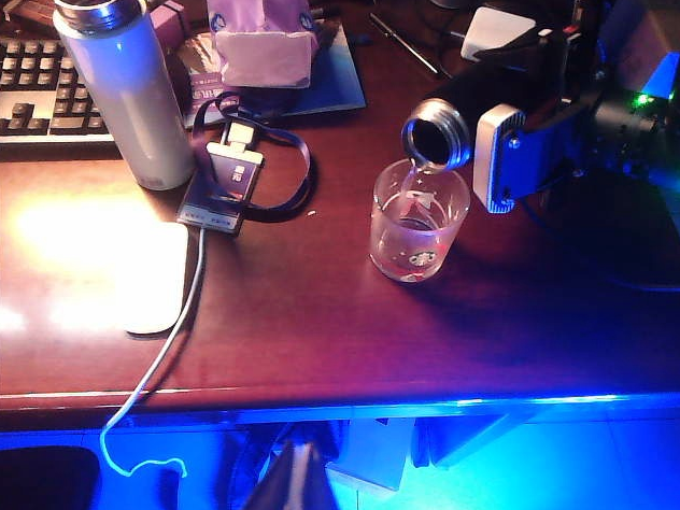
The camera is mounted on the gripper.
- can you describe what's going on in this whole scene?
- a dark bottle held by a gripper is pouring clear liquid into a see-through cup on a reddish-brown desk. a pale bottle, a badge on a strap and part of a keyboard are on the left side. blue light glows along the desk's front edge and on the floor.
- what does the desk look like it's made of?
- it looks like it's made of polished reddish-brown wood.
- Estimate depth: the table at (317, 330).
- Its depth is about 437 mm.
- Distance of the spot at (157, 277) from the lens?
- It's 452 mm away.
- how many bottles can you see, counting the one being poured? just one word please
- two
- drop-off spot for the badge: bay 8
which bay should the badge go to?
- the badge should go to bay 8.
